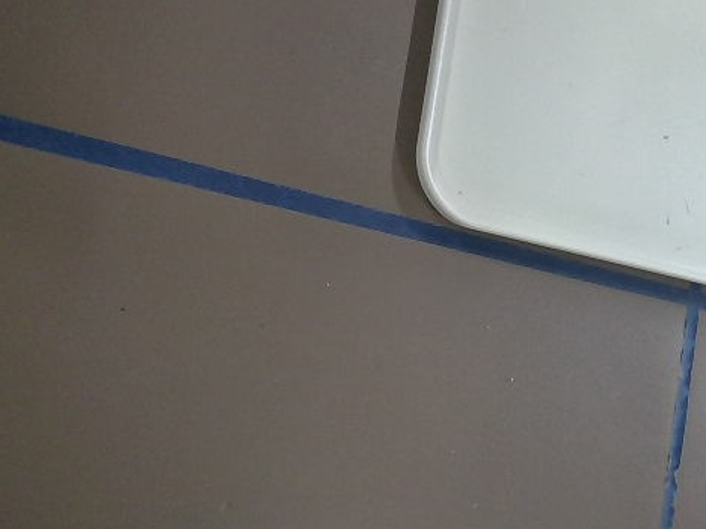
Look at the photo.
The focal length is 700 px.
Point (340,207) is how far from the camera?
322 millimetres

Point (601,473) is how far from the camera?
378 millimetres

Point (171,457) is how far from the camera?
288 millimetres

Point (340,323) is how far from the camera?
320 millimetres

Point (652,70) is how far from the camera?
399 millimetres

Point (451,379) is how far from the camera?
343 millimetres

